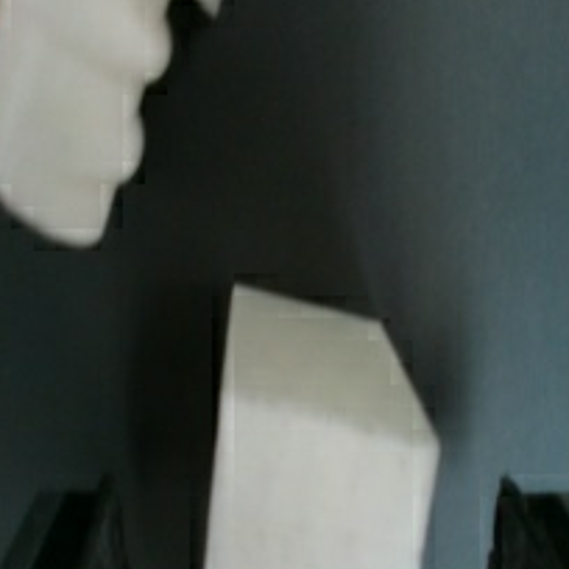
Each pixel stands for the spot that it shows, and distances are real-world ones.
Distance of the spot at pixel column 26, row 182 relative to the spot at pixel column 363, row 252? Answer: 59 millimetres
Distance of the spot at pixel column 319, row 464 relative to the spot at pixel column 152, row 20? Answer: 43 millimetres
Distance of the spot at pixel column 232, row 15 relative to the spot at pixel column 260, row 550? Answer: 53 millimetres
